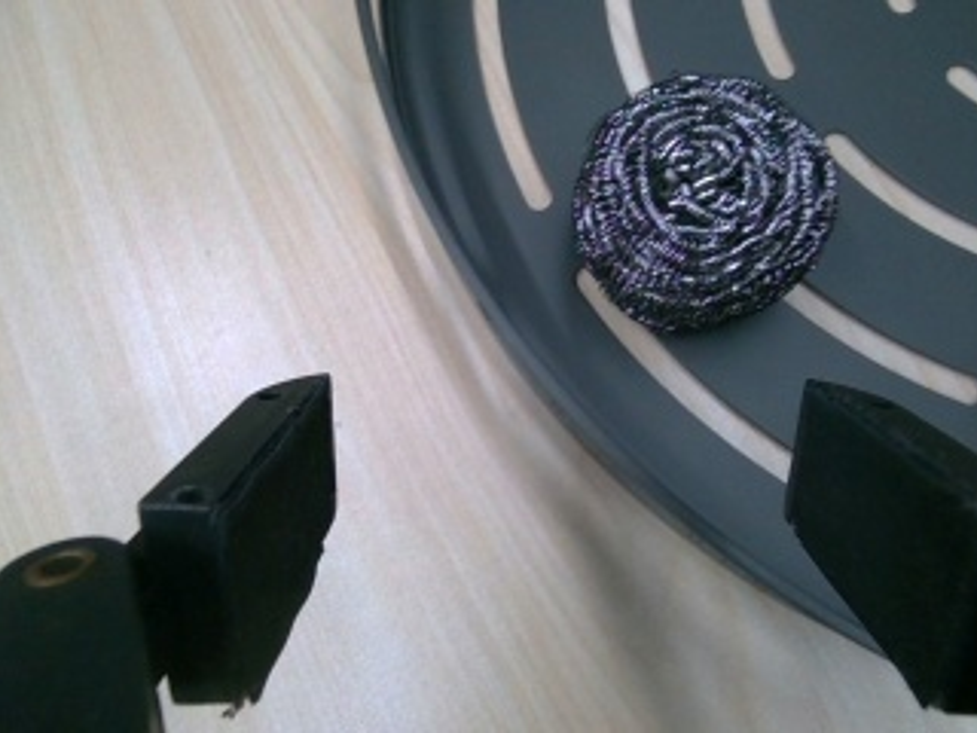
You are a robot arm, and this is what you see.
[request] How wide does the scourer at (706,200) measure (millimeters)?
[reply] Close to 57 mm.
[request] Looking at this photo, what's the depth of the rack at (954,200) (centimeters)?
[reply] I'd estimate 18.1 cm.
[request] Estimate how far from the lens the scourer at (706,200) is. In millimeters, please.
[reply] Depth: 144 mm.
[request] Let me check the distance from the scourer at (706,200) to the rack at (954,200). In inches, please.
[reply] It comes to 3.5 in.
